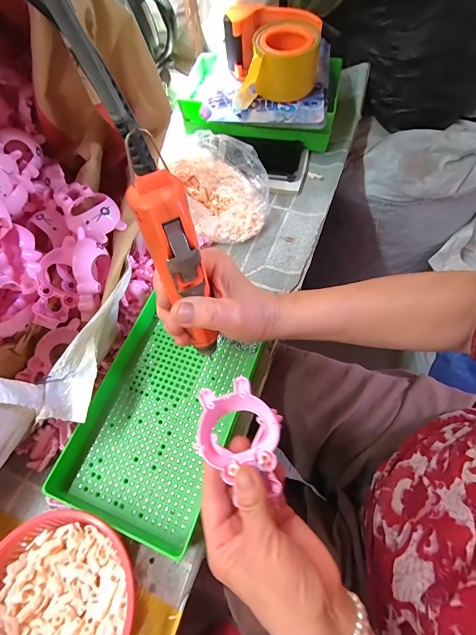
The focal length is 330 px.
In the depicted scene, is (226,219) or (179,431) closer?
(179,431)

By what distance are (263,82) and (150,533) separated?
0.554 meters

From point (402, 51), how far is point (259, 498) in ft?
2.044

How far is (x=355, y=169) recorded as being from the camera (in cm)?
59.3

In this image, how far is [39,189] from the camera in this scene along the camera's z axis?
1.349ft

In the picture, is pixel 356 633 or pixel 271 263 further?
pixel 271 263

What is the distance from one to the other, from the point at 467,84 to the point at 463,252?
1.119 feet

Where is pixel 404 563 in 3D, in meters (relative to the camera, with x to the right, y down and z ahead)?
(0.147, 0.216, 0.289)

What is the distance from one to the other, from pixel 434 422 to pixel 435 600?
0.630 feet

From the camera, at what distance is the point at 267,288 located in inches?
16.93

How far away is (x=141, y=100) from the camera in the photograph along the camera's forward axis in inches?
15.84

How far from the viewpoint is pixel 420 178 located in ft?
1.895

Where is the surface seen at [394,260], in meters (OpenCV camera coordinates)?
(0.363, -0.132, 0.759)

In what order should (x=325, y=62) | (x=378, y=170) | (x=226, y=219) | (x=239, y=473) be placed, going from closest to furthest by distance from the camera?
(x=239, y=473)
(x=226, y=219)
(x=325, y=62)
(x=378, y=170)

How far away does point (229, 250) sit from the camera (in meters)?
0.451

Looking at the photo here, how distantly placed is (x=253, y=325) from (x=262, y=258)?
0.202 metres

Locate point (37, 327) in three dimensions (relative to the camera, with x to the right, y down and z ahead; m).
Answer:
(-0.228, 0.012, 0.374)

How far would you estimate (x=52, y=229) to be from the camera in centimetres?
38.8

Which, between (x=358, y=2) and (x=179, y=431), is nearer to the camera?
(x=179, y=431)

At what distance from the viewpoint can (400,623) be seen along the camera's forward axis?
0.946ft

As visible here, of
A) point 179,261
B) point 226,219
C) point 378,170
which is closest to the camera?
point 179,261

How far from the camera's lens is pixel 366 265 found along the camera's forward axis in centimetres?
84.2

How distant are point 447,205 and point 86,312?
2.124ft
